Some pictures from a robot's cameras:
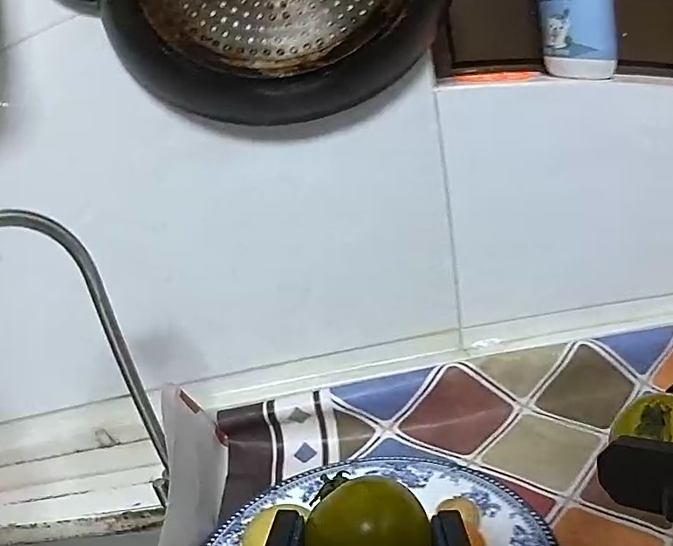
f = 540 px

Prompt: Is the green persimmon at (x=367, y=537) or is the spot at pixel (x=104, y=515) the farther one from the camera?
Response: The spot at pixel (x=104, y=515)

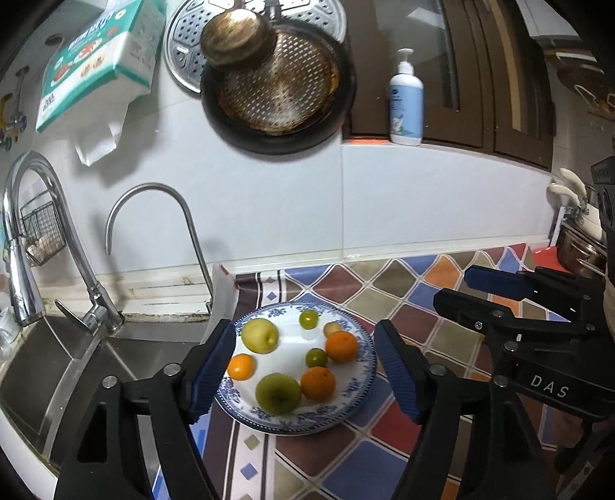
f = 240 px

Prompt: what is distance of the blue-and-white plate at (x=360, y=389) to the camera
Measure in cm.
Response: About 23.4 cm

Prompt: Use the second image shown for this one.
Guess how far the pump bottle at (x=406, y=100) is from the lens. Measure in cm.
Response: About 29.9 cm

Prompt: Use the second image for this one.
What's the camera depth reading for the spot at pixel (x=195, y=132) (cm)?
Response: About 30.1 cm

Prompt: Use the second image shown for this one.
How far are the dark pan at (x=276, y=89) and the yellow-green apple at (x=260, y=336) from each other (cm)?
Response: About 32.0 cm

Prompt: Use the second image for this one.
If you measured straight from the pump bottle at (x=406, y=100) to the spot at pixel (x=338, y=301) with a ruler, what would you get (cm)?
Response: About 36.3 cm

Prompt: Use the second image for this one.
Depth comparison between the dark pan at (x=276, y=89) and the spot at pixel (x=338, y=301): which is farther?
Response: The spot at pixel (x=338, y=301)

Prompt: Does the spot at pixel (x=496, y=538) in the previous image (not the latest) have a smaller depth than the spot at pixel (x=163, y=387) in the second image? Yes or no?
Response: No

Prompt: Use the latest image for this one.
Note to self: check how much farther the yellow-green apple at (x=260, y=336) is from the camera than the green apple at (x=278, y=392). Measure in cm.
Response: About 7.4 cm

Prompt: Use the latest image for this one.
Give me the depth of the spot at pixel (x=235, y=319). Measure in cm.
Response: About 35.9 cm

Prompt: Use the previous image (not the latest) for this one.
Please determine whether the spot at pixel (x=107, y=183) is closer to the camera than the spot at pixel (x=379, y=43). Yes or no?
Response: No

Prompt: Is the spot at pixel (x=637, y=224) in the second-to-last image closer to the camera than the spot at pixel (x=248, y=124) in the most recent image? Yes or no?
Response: No

